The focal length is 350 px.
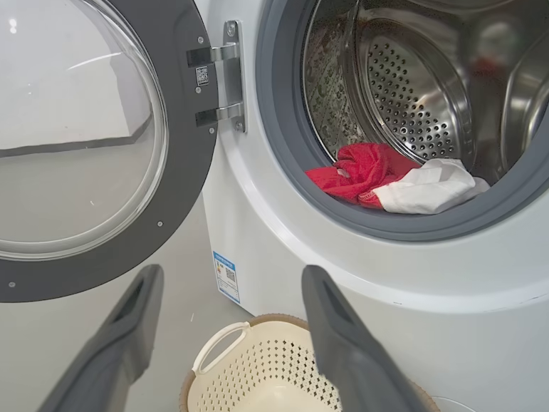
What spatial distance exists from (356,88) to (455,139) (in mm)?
208

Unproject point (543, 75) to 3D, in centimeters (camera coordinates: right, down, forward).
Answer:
(37.9, -18.4, 54.6)

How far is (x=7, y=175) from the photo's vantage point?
32.6 centimetres

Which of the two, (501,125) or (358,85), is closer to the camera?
(501,125)

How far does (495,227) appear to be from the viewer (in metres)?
0.337

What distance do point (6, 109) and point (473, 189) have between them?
47.2 centimetres

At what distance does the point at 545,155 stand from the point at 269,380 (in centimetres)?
46.4

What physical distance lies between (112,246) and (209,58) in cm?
27.1

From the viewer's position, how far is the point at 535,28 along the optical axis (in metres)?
0.533

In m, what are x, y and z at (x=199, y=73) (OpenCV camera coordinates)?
(-0.092, -0.164, 0.422)

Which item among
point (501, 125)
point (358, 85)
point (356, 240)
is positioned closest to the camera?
point (356, 240)

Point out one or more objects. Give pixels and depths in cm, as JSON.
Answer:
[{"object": "grey rubber gasket", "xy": [278, 105], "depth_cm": 45.6}, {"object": "perforated steel drum", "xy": [407, 98], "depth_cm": 69.9}, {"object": "metal hinge", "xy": [234, 78], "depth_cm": 45.9}, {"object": "clothes", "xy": [391, 179], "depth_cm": 45.8}]

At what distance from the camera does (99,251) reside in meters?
0.419

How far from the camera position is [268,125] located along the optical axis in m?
0.469

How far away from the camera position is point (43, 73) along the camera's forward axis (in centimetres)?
31.4

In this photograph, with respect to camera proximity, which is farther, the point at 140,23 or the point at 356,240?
the point at 356,240

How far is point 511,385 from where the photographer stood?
363 mm

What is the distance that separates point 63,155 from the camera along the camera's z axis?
1.166 feet
